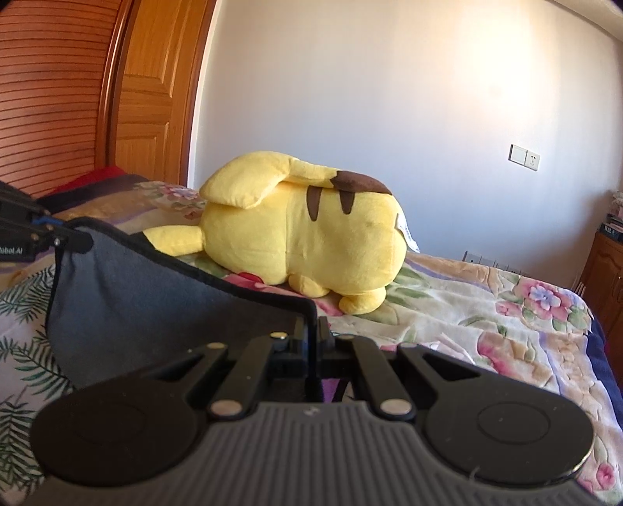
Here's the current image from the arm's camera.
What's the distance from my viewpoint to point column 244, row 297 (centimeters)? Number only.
16.8
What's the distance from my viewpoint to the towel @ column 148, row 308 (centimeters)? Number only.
17.1
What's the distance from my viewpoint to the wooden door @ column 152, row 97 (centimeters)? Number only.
127.7
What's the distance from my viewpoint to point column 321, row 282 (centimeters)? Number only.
48.3
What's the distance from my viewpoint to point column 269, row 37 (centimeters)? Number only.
133.1
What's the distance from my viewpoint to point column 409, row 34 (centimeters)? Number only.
108.7
